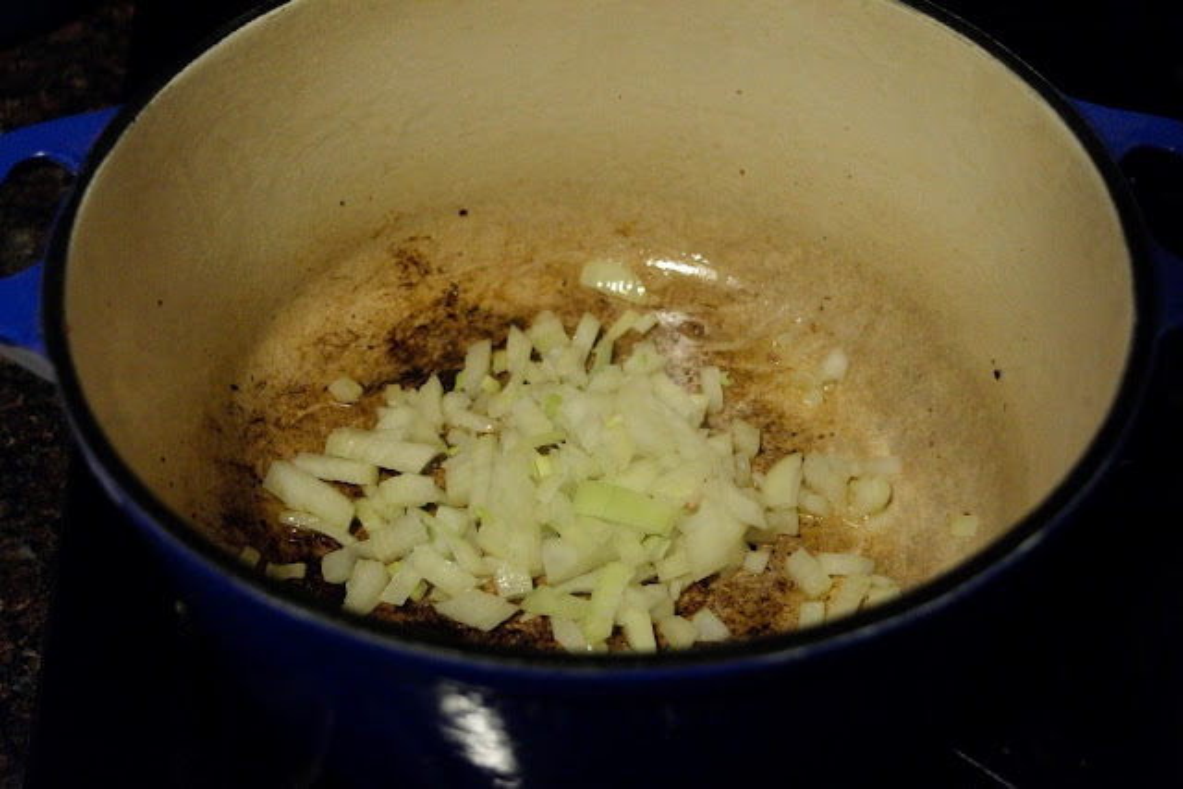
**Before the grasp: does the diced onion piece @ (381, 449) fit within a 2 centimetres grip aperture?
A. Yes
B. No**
A

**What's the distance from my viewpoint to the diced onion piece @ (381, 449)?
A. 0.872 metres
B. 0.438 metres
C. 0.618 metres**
B

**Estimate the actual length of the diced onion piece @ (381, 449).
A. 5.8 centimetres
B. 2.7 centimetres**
B

